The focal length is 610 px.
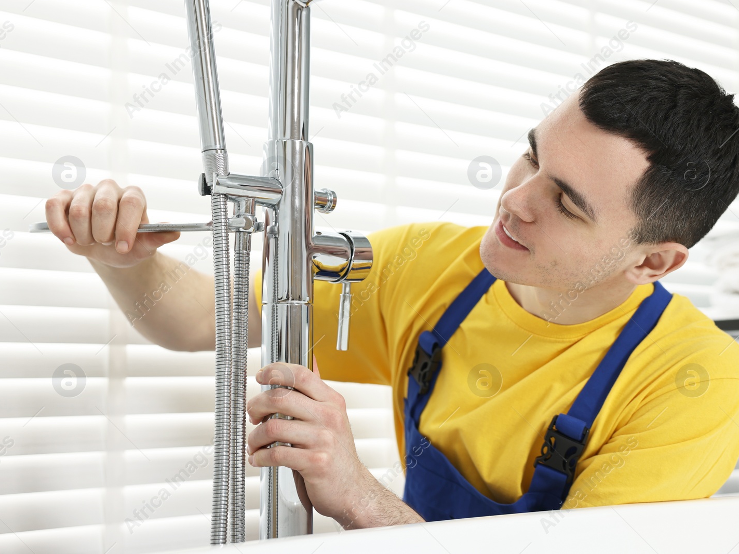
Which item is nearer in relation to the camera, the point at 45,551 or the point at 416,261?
the point at 45,551

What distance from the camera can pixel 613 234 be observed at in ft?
2.53

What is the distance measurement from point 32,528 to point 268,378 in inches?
14.9

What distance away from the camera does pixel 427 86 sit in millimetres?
965

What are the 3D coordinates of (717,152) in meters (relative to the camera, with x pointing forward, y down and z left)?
(0.77, -0.16, -0.45)

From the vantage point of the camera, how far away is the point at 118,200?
63 centimetres

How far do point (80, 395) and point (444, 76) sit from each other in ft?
2.32

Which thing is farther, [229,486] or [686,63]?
[686,63]

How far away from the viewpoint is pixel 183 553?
0.46 m

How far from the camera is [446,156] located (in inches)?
38.6

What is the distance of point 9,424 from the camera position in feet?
2.32

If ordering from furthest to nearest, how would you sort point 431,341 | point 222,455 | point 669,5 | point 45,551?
point 669,5 > point 431,341 > point 45,551 > point 222,455

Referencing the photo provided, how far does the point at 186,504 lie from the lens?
79 centimetres

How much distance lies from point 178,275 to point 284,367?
0.29 meters

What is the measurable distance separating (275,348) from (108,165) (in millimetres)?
360

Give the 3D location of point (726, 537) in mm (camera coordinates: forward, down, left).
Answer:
(613, 266, -365)

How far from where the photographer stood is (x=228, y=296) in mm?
563

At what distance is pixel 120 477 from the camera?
76 centimetres

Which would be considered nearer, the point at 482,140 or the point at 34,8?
the point at 34,8

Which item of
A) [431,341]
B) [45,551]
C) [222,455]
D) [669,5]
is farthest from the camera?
[669,5]

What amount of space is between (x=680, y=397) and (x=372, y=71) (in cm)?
62

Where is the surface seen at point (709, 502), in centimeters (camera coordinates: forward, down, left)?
(62, 23, -35)

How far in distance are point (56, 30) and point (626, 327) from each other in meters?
0.82
